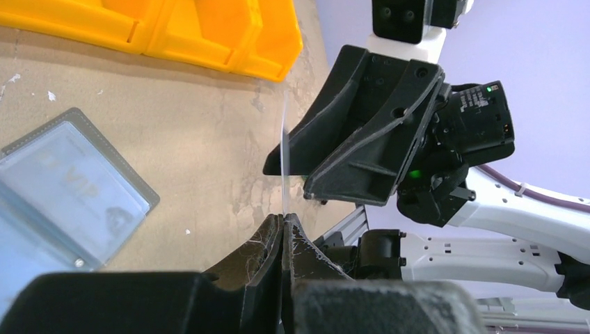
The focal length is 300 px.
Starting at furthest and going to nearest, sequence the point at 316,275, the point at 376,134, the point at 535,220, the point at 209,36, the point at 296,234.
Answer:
the point at 209,36 > the point at 535,220 > the point at 376,134 > the point at 296,234 > the point at 316,275

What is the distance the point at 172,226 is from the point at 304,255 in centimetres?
24.3

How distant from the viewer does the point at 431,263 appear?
0.426 m

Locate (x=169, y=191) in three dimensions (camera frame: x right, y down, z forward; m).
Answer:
(-0.130, 0.022, 0.298)

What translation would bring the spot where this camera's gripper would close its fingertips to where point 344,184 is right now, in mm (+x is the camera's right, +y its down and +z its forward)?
(35, -16, 37)

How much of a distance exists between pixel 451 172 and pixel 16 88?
362mm

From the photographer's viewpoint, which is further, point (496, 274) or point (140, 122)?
point (496, 274)

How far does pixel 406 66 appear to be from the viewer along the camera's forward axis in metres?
0.208

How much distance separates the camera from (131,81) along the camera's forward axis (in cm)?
28.0

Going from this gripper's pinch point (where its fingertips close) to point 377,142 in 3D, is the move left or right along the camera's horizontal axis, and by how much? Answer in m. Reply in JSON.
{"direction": "right", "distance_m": 0.059}

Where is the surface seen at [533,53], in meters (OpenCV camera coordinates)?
(0.460, -0.229, 0.582)

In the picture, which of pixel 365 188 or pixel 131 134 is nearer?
pixel 365 188

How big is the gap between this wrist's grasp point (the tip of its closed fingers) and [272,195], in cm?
30.6

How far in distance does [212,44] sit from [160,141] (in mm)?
119

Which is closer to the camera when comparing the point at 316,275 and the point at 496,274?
the point at 316,275

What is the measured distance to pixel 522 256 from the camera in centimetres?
39.0

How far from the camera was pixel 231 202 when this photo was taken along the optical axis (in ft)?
1.222

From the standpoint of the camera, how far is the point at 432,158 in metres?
0.298

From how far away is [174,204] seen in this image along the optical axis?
30.1 cm

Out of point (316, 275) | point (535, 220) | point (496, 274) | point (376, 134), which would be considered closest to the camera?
point (316, 275)

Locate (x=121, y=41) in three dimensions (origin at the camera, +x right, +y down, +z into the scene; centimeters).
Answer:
(-14.6, -10.6, 24.3)

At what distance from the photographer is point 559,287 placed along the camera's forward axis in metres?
0.366

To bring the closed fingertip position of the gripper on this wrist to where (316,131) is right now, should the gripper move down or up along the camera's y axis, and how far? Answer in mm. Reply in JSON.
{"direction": "up", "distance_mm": 50}

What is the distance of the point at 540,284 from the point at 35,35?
578 mm

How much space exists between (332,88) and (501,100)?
14.7cm

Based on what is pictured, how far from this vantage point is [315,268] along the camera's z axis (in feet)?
0.261

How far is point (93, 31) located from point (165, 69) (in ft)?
0.302
